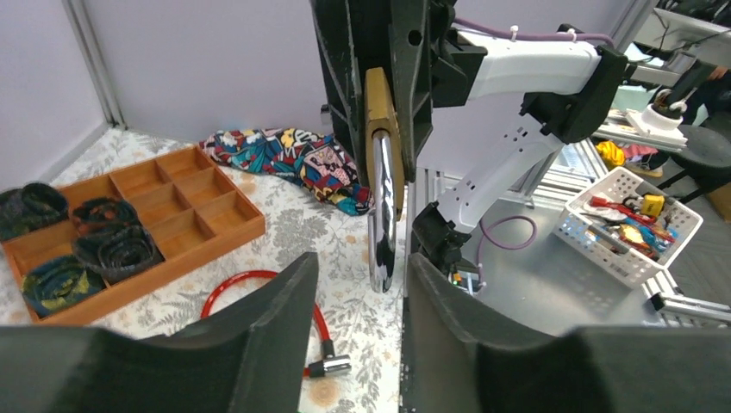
How much extra distance from the camera does the spot at pixel x=167, y=59 have compared with the spot at pixel x=321, y=343? -> by 22.7 cm
How much extra distance from the camera does the spot at pixel x=611, y=311 have compared with the spot at pixel x=544, y=144? -> by 20.4 cm
How much extra distance from the camera does the spot at pixel x=627, y=165 have compared with the spot at pixel x=531, y=21? -> by 174.7 cm
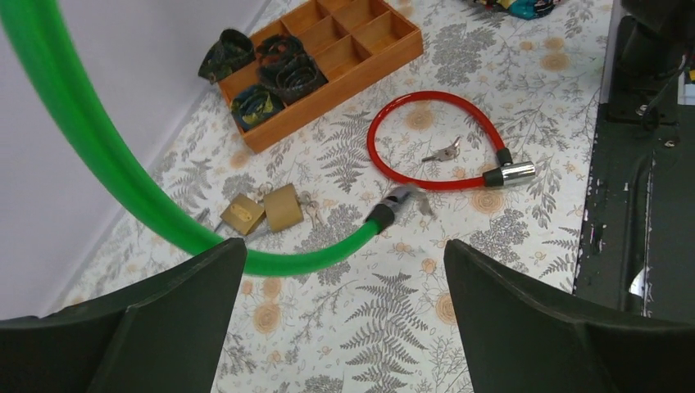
How much extra distance from the camera does the spot at pixel x=225, y=112 have compared with the spot at pixel x=435, y=107? -> by 14.4 cm
How much extra distance from the camera does the spot at pixel x=393, y=103 have compared with the spot at pixel x=265, y=369? -> by 14.2 cm
How much extra distance from the camera does the spot at pixel x=208, y=136 have compared with the spot at pixel x=456, y=109? -> by 13.6 cm
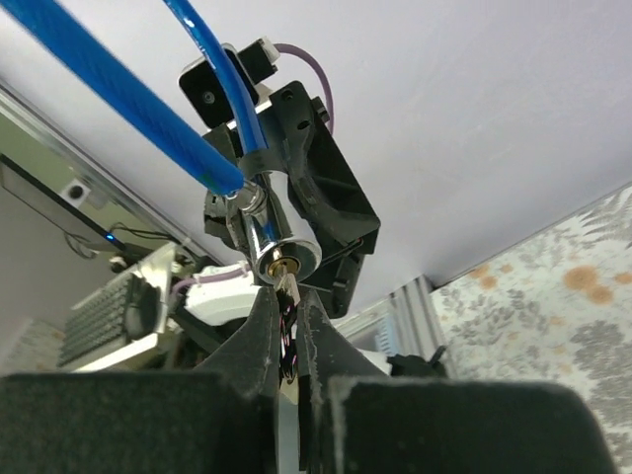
How much extra distance from the camera does the spot at pixel x=82, y=358 have compared with the spot at pixel x=259, y=199? -> by 65.6 cm
How much extra distance from the camera does the spot at pixel x=100, y=291 have compared with the spot at pixel x=499, y=167? -> by 13.4 cm
How much extra distance from the camera does the spot at pixel x=619, y=291 have compared with the spot at pixel x=343, y=195? -> by 36.5 cm
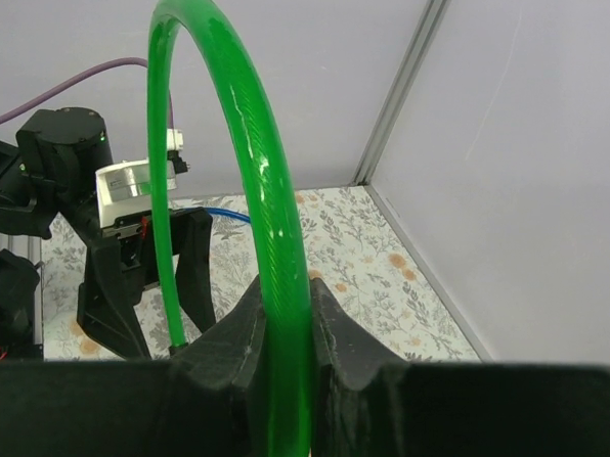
How much extra distance from the camera does the spot at pixel x=533, y=344 have compared with the spot at pixel x=288, y=290? -> by 64.8 cm
How much extra distance from the camera does the spot at pixel x=331, y=173 have compared with the spot at pixel x=132, y=249? -> by 72.2 cm
